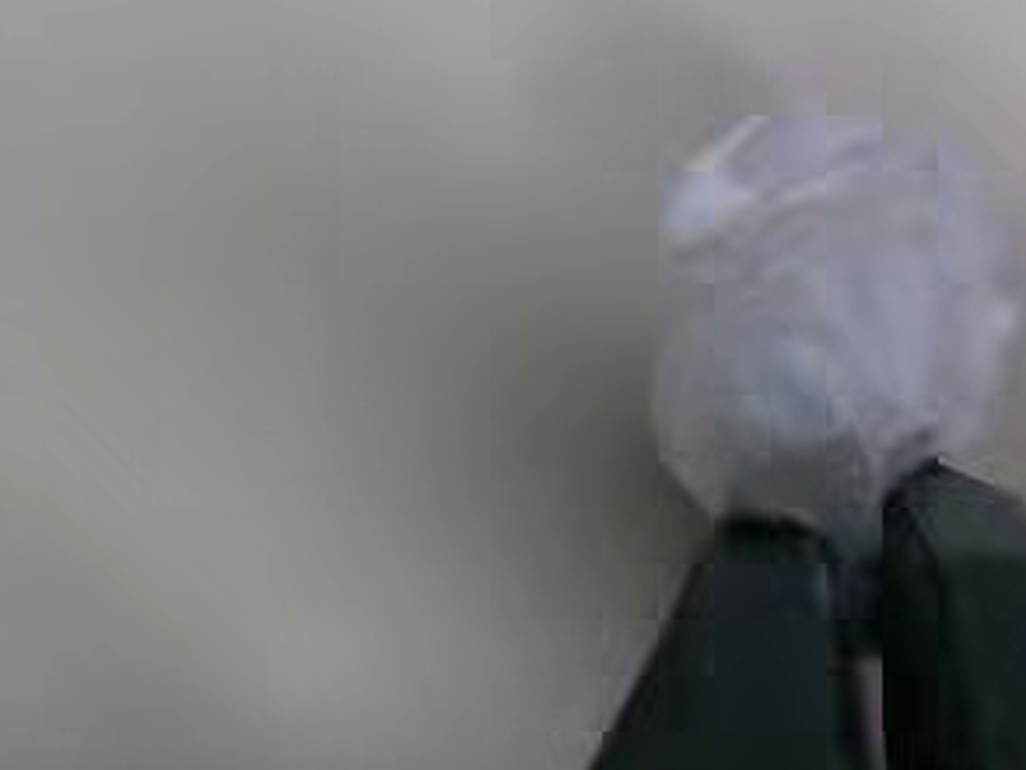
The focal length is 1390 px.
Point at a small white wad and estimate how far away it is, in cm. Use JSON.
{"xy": [824, 306], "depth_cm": 8.9}
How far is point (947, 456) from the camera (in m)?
0.094
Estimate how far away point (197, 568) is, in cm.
9.7
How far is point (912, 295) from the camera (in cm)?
9.2
